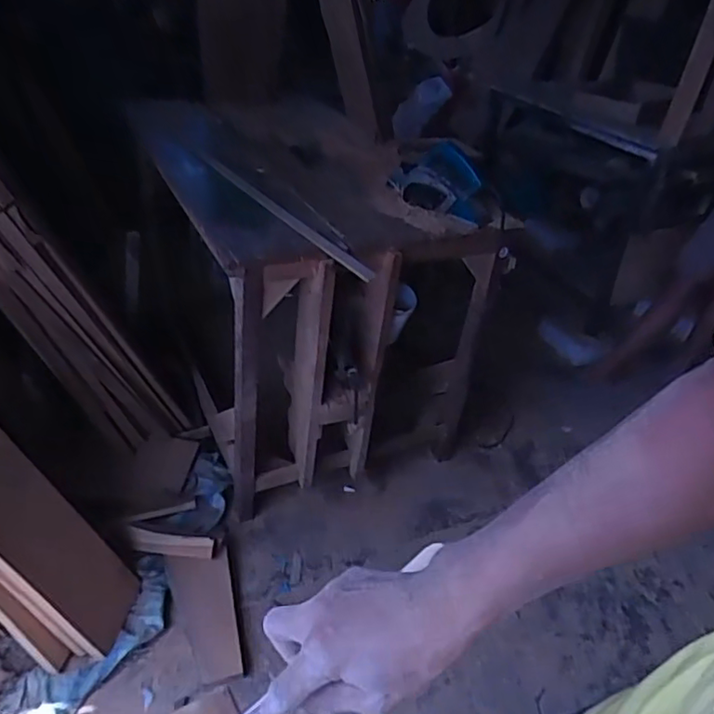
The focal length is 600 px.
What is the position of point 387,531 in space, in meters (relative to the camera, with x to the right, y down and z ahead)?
(0.080, 0.463, 1.584)

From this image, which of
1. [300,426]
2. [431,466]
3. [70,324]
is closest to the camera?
[70,324]

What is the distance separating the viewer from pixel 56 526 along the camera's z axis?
1.211 meters

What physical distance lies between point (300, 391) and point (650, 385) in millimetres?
1314

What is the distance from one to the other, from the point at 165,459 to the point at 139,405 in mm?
173

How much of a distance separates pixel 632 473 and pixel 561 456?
63.95 inches

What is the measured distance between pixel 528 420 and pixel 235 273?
1207mm

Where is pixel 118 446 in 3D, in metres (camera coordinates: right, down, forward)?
(-0.614, 0.231, 1.536)

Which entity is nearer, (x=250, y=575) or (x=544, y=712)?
(x=544, y=712)

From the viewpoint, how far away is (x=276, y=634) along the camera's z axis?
1.359 ft

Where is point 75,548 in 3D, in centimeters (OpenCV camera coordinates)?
(-58.2, 39.5, 123.4)

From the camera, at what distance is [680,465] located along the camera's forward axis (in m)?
0.365

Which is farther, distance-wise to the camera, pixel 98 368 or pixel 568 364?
pixel 568 364

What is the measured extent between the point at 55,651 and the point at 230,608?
1.160 ft

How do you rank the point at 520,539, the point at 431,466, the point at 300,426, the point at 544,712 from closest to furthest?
the point at 520,539
the point at 544,712
the point at 300,426
the point at 431,466

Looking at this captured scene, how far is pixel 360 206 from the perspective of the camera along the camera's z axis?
4.589 ft

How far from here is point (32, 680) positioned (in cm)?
116.9

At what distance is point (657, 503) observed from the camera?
367mm

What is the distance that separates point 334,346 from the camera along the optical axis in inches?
54.30

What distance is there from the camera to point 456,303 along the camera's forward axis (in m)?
1.846

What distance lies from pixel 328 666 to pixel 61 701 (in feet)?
3.493

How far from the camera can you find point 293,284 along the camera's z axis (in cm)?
122.2

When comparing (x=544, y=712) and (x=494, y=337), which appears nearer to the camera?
(x=544, y=712)
